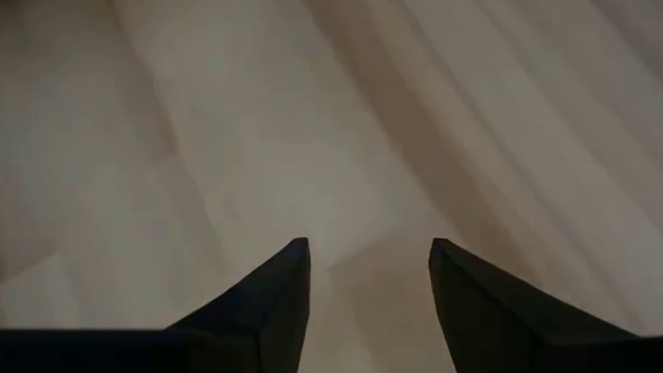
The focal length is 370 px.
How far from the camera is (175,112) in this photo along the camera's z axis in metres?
0.236

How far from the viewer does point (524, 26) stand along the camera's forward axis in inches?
8.73

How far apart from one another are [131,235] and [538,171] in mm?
236

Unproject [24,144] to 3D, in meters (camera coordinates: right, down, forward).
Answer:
(-0.202, -0.028, 0.245)

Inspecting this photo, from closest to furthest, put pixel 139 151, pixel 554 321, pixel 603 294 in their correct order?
pixel 554 321 → pixel 603 294 → pixel 139 151

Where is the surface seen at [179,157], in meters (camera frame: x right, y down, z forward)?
(-0.093, -0.017, 0.228)

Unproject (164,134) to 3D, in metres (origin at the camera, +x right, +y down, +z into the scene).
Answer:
(-0.105, -0.033, 0.234)

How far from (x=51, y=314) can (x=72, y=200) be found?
0.068 meters

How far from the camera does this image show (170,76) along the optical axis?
0.243 metres

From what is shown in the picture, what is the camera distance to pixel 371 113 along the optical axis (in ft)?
0.722

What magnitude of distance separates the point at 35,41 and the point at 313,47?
0.200 metres

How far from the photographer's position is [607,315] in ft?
0.588

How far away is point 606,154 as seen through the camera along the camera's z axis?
19.8 cm

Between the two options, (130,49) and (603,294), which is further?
(130,49)

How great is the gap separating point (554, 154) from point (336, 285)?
140 mm

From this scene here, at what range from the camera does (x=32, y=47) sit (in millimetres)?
263

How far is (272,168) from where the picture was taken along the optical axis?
0.219 meters

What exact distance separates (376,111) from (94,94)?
0.187 m

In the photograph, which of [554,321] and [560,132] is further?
[560,132]

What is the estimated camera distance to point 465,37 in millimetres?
225

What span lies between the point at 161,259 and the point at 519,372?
0.659 feet

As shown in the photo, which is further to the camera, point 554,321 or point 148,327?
point 148,327

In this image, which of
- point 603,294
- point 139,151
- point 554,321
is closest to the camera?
point 554,321
